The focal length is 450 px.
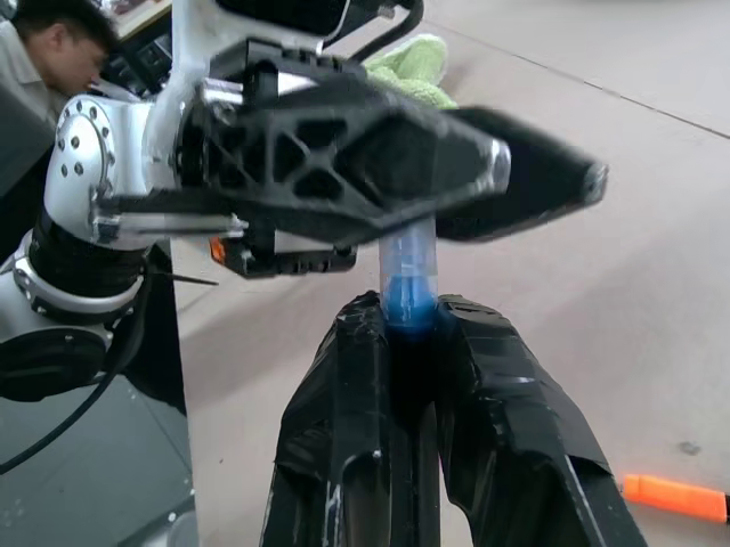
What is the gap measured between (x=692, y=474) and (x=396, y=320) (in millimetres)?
172

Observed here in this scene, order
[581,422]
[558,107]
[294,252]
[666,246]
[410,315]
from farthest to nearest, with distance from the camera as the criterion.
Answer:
[558,107] → [666,246] → [294,252] → [410,315] → [581,422]

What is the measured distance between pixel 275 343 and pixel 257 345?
0.015 meters

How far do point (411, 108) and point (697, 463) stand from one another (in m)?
0.196

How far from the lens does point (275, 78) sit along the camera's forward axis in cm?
11.6

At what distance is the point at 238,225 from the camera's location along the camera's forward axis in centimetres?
12.1

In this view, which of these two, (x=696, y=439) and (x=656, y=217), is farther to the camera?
(x=656, y=217)

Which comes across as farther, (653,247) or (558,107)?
(558,107)

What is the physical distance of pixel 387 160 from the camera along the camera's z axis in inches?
2.81

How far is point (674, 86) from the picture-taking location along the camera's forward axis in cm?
31.0

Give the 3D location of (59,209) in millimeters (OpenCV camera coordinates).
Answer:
(-146, -31, 217)

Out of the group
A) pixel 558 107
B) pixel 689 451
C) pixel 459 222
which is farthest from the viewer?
pixel 558 107

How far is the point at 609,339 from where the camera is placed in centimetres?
22.2

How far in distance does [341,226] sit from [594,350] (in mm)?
191

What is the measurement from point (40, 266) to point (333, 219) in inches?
9.23

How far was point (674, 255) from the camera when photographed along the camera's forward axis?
0.769 feet

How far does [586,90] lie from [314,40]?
0.936 feet

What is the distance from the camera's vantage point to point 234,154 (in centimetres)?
9.0

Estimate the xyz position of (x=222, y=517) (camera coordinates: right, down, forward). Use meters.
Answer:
(-0.075, 0.136, 0.247)

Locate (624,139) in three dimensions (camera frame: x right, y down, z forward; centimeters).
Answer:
(17.8, -9.0, 29.9)

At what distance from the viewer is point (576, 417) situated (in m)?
0.061

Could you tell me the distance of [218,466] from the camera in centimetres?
26.8

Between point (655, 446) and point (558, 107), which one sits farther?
point (558, 107)
